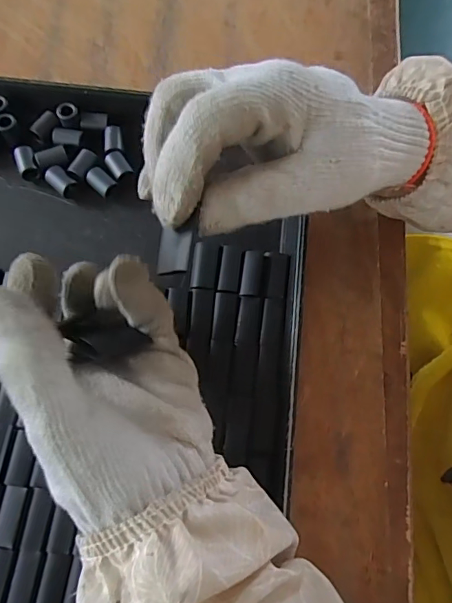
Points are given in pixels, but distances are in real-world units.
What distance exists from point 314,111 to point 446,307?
1.061 ft

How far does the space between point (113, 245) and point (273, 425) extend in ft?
0.527

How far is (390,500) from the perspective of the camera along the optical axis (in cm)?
27.4

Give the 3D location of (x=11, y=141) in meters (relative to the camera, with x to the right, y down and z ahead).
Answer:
(-0.151, -0.112, 0.339)

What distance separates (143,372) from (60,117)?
21.1cm

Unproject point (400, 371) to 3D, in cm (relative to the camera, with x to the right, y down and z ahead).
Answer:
(11.9, 4.8, 31.1)

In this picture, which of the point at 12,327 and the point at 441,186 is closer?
the point at 12,327

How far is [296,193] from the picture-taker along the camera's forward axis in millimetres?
209

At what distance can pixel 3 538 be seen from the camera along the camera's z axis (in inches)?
9.90

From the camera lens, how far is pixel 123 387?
0.714 ft

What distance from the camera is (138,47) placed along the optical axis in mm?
380

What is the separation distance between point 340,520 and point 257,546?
103 mm

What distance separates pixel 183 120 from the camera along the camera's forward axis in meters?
0.191

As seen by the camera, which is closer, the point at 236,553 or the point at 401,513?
the point at 236,553

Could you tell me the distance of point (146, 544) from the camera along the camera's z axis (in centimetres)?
17.3

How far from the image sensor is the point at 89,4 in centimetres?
39.6

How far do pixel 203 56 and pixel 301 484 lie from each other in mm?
331

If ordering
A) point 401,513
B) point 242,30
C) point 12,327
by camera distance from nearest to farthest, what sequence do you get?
point 12,327
point 401,513
point 242,30

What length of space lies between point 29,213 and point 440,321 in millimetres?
380

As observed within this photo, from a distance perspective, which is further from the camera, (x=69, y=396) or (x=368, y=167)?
(x=368, y=167)

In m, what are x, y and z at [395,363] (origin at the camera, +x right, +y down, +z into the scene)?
(0.117, 0.043, 0.313)

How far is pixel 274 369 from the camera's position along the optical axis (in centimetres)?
28.1

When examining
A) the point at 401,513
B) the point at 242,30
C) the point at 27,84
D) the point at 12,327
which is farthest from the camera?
the point at 242,30
